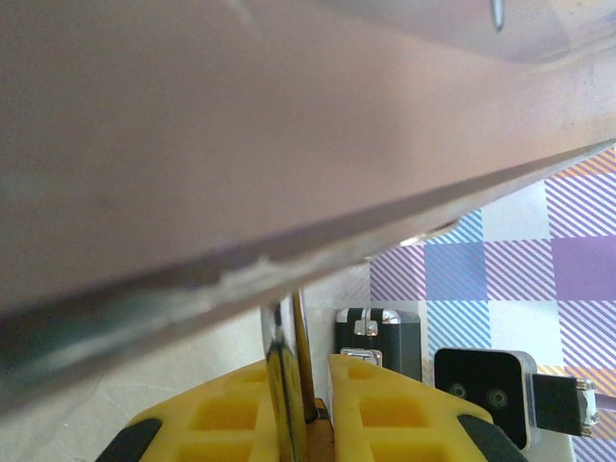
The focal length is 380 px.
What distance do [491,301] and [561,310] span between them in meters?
0.089

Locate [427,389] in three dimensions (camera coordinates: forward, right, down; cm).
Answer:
(7.2, 2.4, 3.0)

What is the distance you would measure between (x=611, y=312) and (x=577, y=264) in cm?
7.2

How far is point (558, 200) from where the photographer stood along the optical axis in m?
0.543

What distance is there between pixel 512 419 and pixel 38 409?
0.603 ft

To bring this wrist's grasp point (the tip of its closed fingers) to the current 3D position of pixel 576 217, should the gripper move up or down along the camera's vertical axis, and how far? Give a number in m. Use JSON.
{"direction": "up", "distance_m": 0.057}

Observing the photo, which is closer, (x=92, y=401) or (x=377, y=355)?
(x=92, y=401)

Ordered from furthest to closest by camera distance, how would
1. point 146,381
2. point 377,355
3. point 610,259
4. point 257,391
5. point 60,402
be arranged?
point 610,259
point 377,355
point 146,381
point 60,402
point 257,391

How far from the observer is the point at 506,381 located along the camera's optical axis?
6.67 inches

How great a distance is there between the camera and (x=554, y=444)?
0.529ft

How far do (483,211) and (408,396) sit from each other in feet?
1.882

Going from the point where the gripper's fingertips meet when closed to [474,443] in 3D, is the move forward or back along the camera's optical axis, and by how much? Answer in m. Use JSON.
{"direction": "back", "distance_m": 0.037}

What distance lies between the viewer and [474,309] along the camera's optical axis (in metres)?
0.563

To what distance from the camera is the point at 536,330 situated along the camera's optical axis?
528mm

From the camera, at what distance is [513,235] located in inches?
22.00

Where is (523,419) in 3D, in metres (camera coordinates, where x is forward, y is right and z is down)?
(0.162, 0.096, 0.081)

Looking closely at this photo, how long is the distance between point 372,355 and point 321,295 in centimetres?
7.3

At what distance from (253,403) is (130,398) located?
106 mm

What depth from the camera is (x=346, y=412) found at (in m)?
0.065

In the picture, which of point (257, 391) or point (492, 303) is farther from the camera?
point (492, 303)

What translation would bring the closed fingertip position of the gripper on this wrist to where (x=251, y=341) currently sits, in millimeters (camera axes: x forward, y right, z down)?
(146, -33, 34)

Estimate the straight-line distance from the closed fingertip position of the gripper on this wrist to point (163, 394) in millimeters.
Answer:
102

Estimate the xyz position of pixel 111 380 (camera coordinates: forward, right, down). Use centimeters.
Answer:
(14.2, -7.2, 5.6)

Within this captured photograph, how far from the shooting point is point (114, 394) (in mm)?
142

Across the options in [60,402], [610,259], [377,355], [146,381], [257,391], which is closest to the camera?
[257,391]

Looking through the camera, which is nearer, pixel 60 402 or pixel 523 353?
pixel 60 402

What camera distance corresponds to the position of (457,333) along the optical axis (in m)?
0.567
